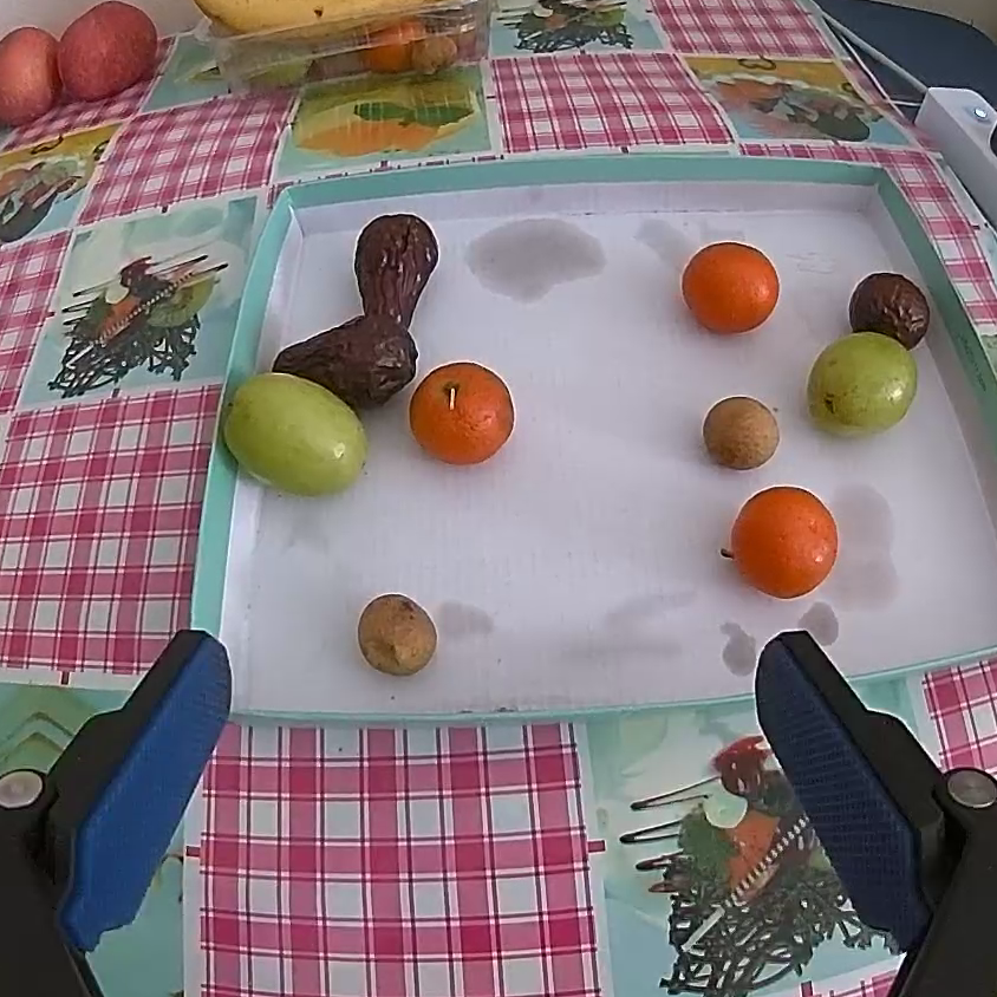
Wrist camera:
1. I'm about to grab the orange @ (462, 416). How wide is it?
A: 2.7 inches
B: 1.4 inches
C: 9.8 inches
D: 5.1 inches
B
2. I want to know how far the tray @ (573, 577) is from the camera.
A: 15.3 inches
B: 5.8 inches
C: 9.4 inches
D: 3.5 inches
C
